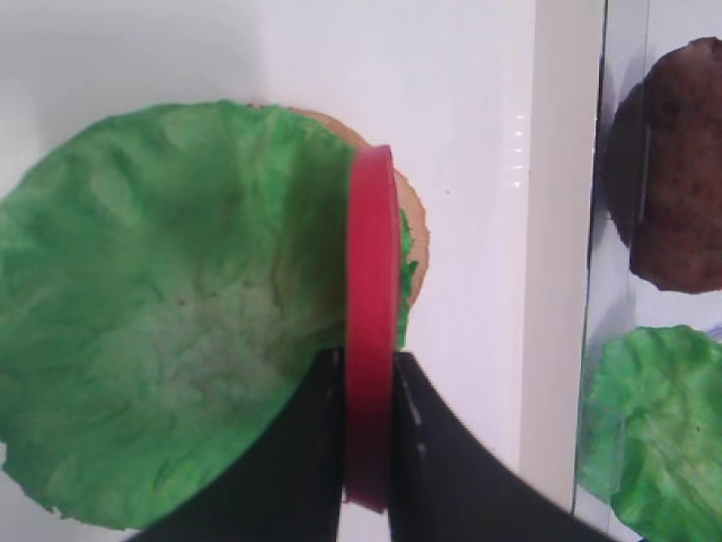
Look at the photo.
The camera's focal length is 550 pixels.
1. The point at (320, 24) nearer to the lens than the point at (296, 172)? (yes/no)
no
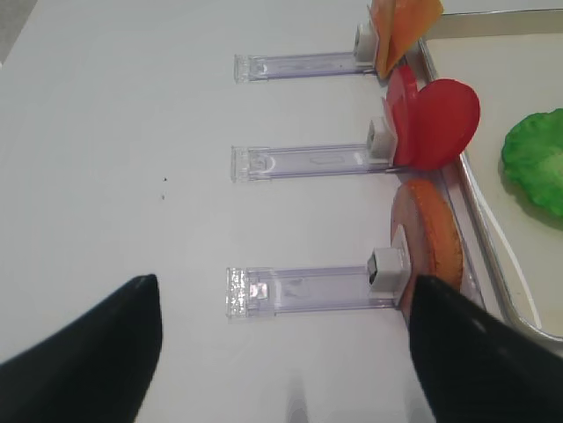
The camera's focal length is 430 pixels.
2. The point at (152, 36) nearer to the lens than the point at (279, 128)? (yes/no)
no
